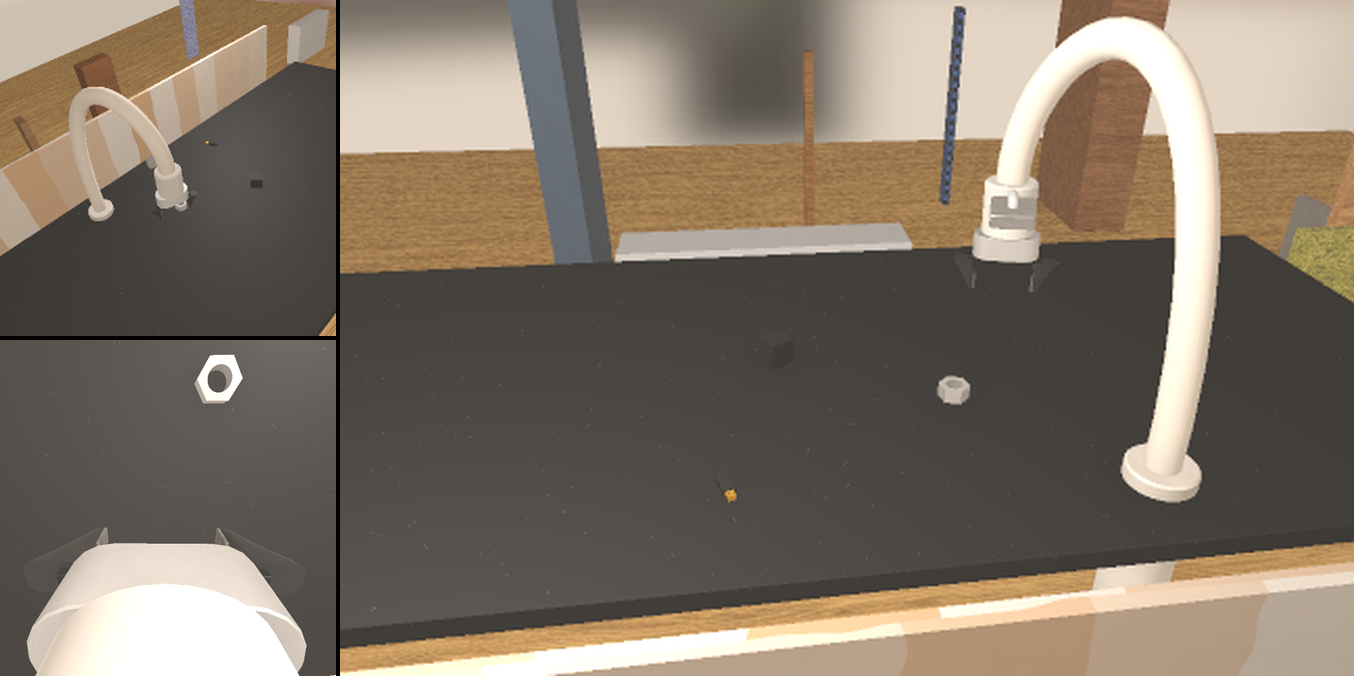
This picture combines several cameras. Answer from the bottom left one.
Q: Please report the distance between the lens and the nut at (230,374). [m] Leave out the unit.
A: 0.201
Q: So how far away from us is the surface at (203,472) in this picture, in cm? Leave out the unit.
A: 25.1
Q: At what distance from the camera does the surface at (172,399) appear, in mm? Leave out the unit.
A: 221
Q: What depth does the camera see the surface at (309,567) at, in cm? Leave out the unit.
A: 30.4
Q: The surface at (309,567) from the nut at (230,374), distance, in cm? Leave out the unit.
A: 28.5
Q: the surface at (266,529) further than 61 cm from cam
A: no
